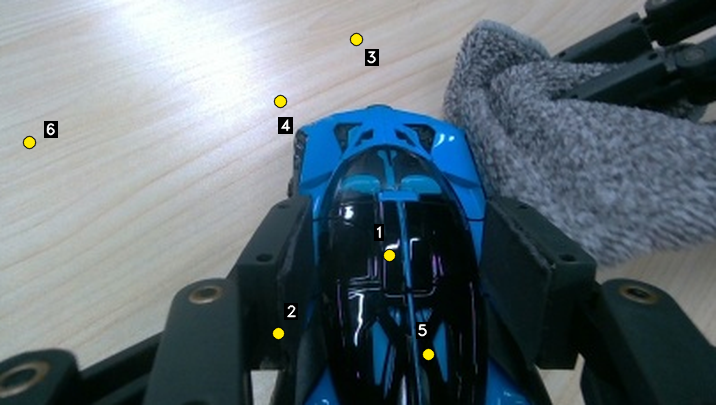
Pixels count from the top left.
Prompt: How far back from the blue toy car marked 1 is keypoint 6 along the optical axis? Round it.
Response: 0.07 meters

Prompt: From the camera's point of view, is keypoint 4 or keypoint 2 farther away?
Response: Keypoint 4

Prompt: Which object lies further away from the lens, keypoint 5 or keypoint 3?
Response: Keypoint 3

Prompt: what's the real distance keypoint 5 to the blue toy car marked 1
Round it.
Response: 0.02 meters

